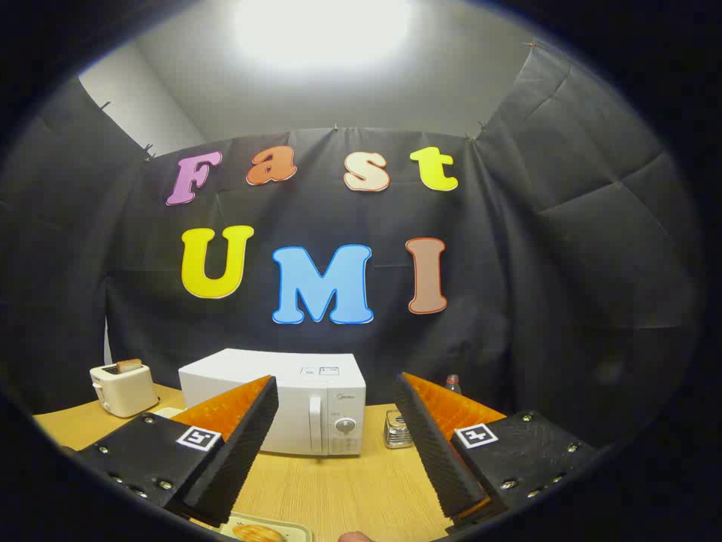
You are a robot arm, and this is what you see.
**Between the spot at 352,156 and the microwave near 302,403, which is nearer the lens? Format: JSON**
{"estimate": "microwave near 302,403"}

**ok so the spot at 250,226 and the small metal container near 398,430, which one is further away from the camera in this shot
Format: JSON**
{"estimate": "spot at 250,226"}

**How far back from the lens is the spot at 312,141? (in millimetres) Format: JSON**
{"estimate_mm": 939}

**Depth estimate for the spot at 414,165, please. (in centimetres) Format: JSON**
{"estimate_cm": 92.9}

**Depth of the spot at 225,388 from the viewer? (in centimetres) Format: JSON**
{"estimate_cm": 37.4}

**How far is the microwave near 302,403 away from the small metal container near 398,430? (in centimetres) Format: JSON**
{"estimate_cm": 25.2}

